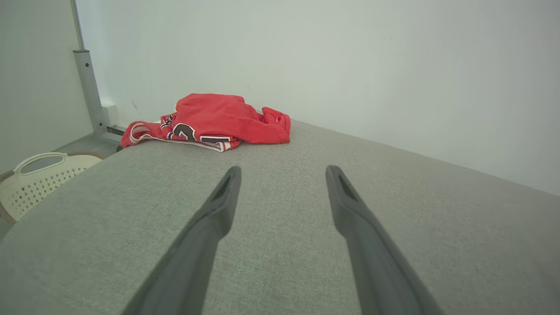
- How far off is the spot at (98, 56) from the spot at (376, 43), in centimeters?
- About 99.9 centimetres, straight-line.
- How far off is the spot at (375, 52) from the spot at (158, 239), in centimeters?
- About 66.2 centimetres, straight-line.
- How far off is the spot at (57, 229) from the spot at (260, 31), in centimeters?
- About 65.0 centimetres, straight-line.
- What depth does the camera see the spot at (98, 56) at, in centimeters?
- Close to 78.9 centimetres.
- The spot at (357, 162) is how far from the camera, in centimeters?
- The camera is 38.0 centimetres from the spot at (357, 162).
- distance from camera to the spot at (57, 229), in centimeters?
- 21.9 centimetres.
- Along the viewing direction, how far away is the spot at (376, 43), in centimeters?
- Around 57.6 centimetres.
